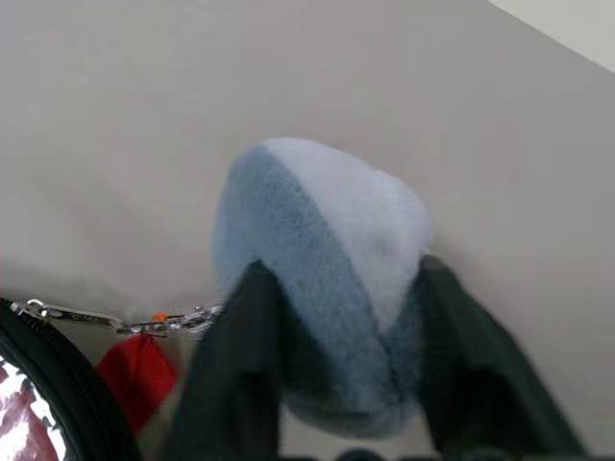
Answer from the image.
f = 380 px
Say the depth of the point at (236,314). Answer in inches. 2.5 inches or so.
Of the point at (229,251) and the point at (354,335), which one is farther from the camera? The point at (229,251) lies farther out.
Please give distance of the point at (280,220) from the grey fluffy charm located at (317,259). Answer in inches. Straight line: 0.5 inches.
